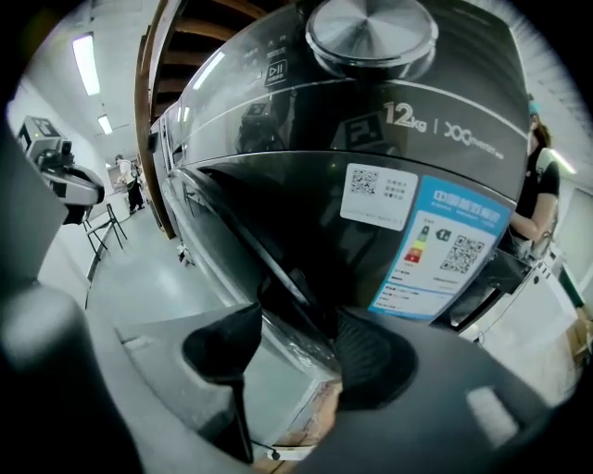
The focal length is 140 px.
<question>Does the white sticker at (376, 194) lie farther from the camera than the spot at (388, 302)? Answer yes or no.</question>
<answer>no</answer>
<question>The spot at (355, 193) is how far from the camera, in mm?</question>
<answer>69 mm</answer>
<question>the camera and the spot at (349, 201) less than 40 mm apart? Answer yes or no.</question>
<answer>no</answer>
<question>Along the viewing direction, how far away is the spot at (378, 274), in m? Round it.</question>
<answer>0.08 m</answer>
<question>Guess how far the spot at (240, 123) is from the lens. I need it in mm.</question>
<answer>86 mm</answer>
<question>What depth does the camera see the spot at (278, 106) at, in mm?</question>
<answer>66 mm</answer>
